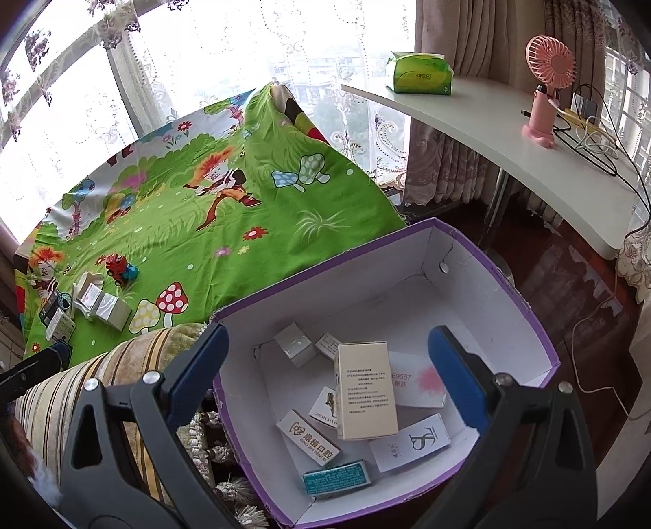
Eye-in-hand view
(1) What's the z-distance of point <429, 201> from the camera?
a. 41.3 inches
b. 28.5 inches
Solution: a
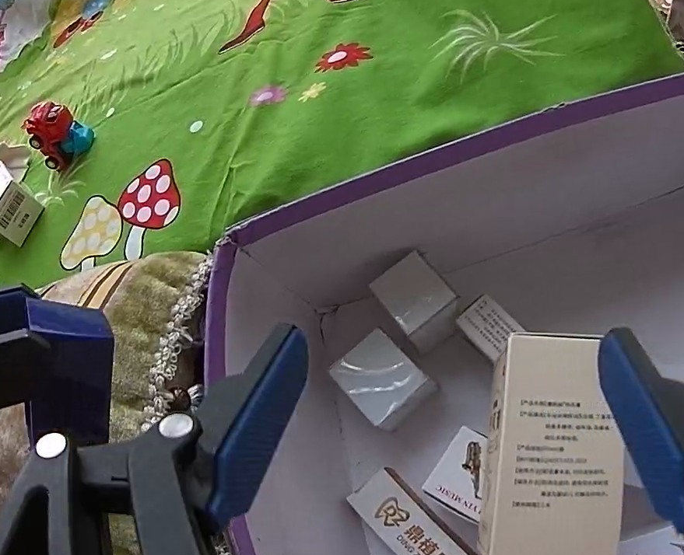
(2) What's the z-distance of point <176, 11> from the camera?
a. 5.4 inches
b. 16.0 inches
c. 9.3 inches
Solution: b
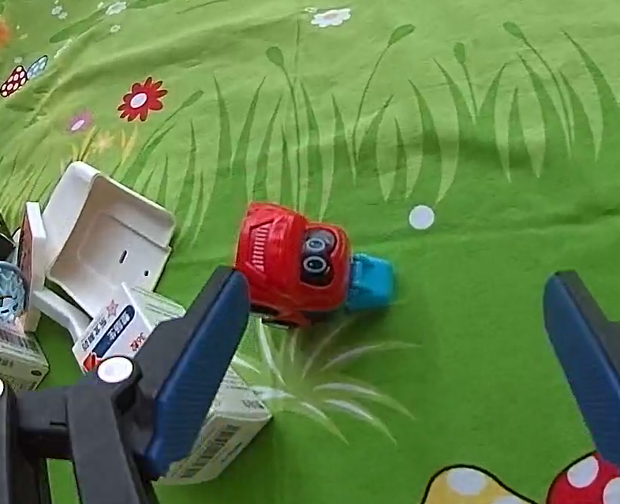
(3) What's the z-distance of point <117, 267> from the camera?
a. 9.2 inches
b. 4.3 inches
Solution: a
